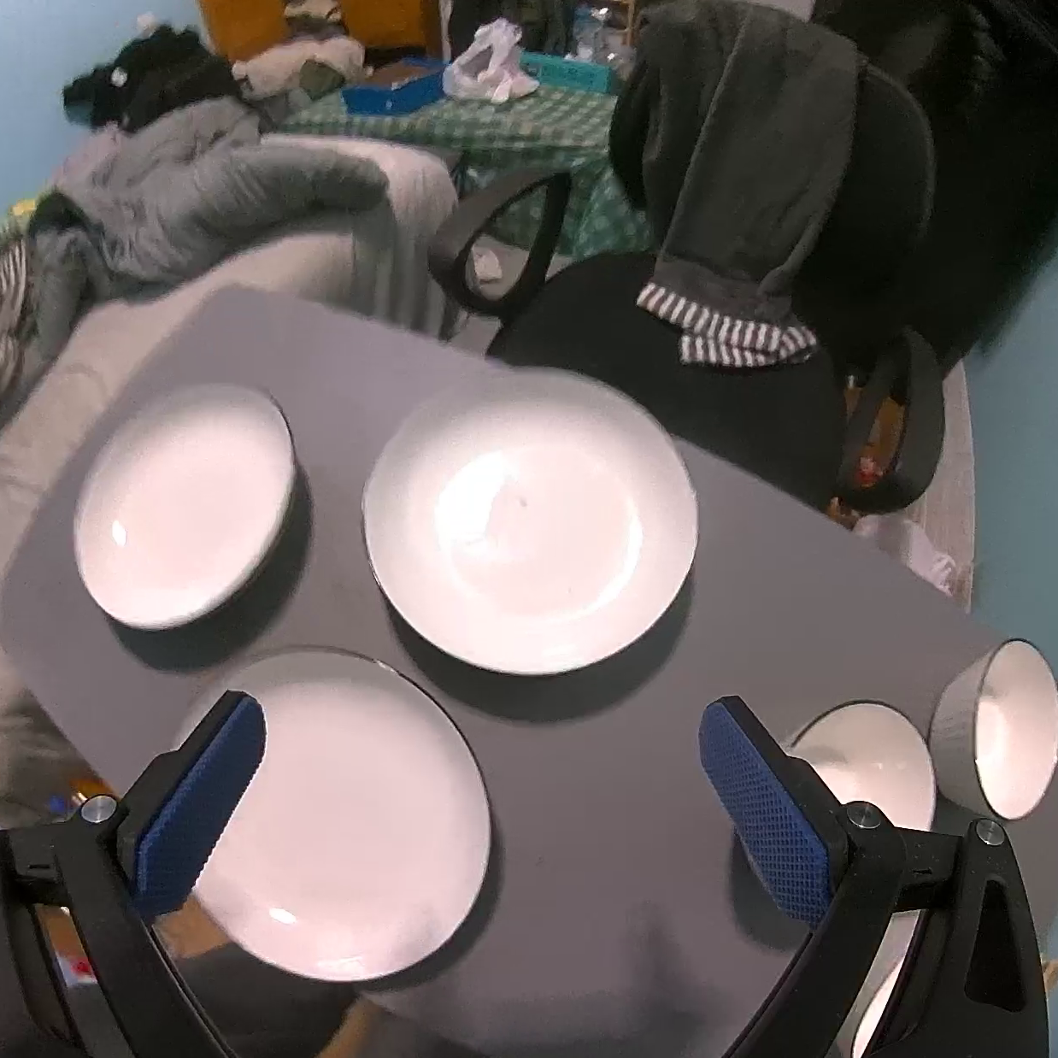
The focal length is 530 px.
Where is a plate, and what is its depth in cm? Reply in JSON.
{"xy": [532, 507], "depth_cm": 29.2}
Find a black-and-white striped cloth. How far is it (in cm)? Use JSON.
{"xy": [717, 337], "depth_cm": 60.4}
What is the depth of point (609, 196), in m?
1.074
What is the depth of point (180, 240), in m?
0.710
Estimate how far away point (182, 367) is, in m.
0.363
